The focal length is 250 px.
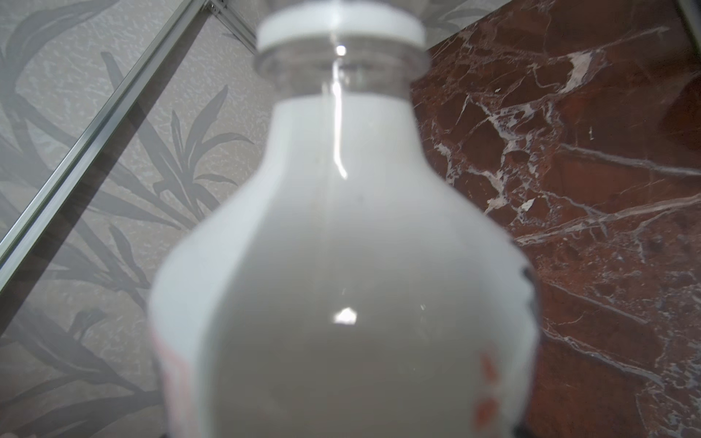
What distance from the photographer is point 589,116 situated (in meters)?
0.293

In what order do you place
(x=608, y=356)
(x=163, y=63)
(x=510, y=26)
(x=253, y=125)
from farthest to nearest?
(x=253, y=125) > (x=163, y=63) > (x=510, y=26) > (x=608, y=356)

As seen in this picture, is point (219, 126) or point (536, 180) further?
point (219, 126)

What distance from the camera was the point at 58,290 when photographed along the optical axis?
404mm

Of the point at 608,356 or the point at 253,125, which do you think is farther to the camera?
the point at 253,125

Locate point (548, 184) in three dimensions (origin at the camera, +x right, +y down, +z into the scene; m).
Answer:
(0.236, -0.036, 0.292)

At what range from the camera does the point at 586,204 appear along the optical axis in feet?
0.855

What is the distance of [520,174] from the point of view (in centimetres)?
31.7

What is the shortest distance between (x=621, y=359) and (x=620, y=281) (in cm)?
6.2

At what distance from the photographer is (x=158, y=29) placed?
54.6 centimetres

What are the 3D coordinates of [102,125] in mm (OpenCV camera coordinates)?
(-441, -154, 438)

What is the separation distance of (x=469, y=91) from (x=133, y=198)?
662 mm

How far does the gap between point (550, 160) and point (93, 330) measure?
0.748 meters

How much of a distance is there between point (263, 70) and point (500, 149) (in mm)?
374

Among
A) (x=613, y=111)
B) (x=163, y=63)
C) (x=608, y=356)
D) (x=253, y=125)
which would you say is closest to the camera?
(x=608, y=356)

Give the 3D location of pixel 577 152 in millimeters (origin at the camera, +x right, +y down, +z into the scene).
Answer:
(266, -71, 286)

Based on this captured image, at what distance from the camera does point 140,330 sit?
474 mm

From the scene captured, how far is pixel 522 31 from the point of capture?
40.7cm

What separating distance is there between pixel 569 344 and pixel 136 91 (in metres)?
0.749

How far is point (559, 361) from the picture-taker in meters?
0.228

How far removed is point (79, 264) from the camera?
1.391ft

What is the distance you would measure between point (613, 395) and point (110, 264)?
70.6cm

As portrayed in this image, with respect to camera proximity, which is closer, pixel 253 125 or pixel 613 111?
pixel 613 111
